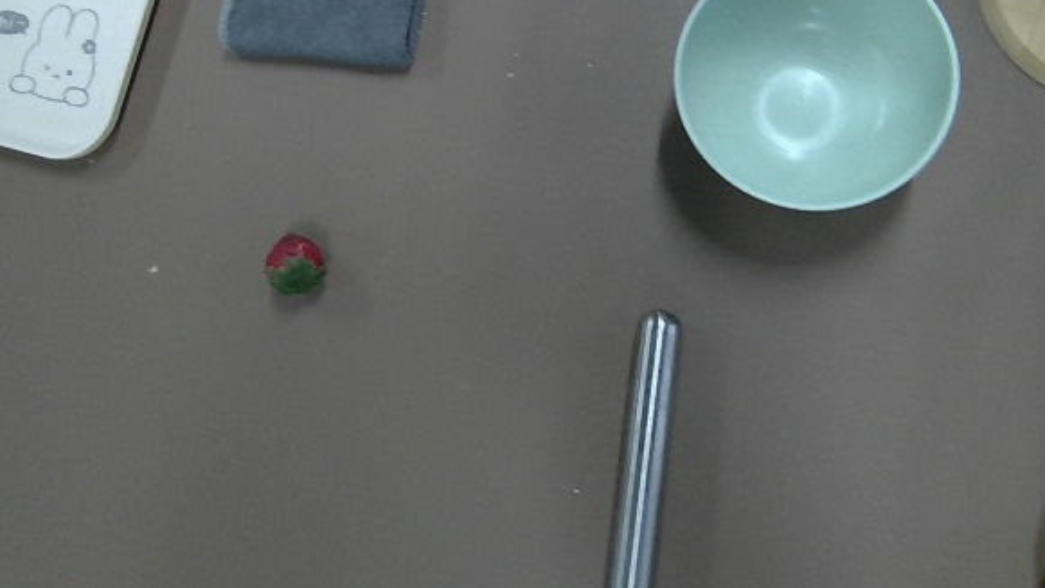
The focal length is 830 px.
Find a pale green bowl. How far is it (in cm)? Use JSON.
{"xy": [817, 62], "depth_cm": 45.5}
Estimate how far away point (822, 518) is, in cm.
42.4
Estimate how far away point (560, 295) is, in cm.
46.2
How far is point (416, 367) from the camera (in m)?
0.468
